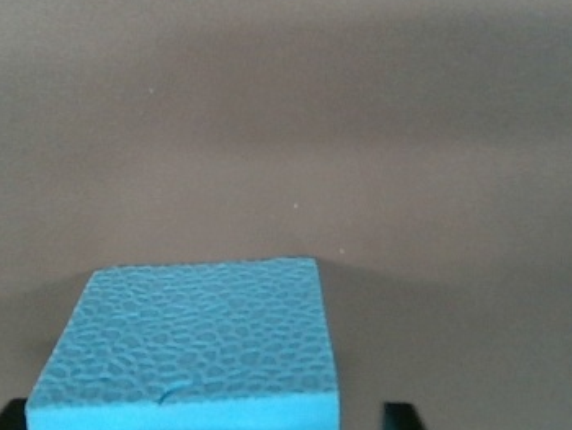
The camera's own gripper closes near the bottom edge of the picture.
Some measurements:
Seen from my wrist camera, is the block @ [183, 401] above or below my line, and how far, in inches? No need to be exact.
Just 1 in up.

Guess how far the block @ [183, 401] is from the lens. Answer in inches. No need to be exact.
Its depth is about 5 in.

